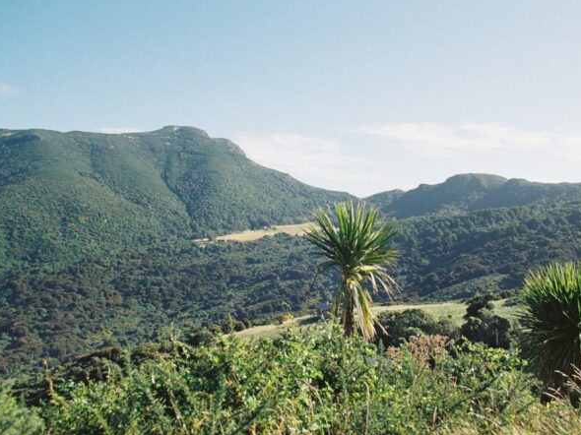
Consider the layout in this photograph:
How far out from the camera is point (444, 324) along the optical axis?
2723 centimetres

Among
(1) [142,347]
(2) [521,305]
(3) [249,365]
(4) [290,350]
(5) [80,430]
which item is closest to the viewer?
(5) [80,430]

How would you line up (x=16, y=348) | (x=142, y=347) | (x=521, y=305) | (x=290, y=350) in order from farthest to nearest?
(x=16, y=348), (x=142, y=347), (x=521, y=305), (x=290, y=350)

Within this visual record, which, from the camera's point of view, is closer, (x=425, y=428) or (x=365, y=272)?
(x=425, y=428)

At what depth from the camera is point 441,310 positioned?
121ft

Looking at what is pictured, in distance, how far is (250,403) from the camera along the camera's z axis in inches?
129

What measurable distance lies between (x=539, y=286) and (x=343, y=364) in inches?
235

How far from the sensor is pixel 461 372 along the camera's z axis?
5.47 m

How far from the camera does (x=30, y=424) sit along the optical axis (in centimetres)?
249

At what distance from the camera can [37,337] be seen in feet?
256

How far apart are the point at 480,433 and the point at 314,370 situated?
1.46m

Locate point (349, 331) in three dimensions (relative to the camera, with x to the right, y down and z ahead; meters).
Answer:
(1.29, 2.50, 9.81)

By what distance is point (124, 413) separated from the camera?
3.09 m

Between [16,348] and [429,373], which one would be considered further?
[16,348]

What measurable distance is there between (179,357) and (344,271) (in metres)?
5.90

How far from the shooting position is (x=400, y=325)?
27.9m

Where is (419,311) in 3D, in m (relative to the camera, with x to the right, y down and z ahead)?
(8.82, 6.46, 30.62)

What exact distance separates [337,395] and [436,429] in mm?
1321

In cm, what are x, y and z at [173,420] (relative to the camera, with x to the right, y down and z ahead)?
(-85, 149, 327)

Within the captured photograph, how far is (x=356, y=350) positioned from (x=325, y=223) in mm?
5089

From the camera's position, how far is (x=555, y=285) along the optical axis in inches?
324

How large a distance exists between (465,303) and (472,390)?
40431 mm
